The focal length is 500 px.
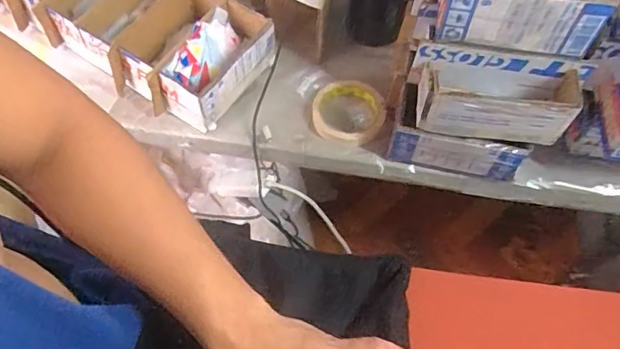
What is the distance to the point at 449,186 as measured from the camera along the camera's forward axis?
66.0cm

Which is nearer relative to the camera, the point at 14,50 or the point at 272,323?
the point at 14,50

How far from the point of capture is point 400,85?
628 mm

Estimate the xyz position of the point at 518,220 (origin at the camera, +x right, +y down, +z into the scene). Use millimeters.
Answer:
(566, 124, 1365)

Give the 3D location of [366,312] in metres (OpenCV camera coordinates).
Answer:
(0.048, 0.118, 0.429)

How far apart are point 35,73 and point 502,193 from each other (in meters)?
0.55

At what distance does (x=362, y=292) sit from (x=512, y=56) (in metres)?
0.30

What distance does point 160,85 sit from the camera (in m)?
0.64

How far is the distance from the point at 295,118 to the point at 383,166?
0.428ft

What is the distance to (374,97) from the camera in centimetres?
69.0

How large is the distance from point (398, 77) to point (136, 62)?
334mm

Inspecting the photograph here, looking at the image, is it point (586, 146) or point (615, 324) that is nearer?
point (615, 324)

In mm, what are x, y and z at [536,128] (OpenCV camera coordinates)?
(243, -50, 538)

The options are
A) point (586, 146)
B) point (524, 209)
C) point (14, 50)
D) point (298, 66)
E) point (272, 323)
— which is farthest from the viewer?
point (524, 209)

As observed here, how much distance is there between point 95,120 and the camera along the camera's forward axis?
0.36 metres

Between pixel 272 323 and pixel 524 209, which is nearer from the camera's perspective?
pixel 272 323

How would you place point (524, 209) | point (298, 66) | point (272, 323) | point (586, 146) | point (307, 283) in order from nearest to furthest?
point (272, 323) < point (307, 283) < point (586, 146) < point (298, 66) < point (524, 209)

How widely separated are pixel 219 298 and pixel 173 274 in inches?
1.51

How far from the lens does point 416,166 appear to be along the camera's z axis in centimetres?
64.3

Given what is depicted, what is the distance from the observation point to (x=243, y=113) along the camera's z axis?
2.292 feet

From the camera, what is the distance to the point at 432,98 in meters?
0.52

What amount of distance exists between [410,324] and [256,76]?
1.371ft

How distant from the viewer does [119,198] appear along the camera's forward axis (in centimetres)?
36.5
